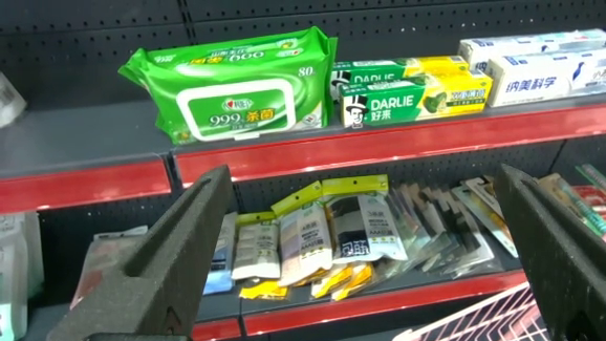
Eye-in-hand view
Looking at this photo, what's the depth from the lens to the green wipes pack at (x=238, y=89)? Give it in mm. 351
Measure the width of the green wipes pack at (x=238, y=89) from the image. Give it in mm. 105
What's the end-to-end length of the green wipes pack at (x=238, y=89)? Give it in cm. 18.3
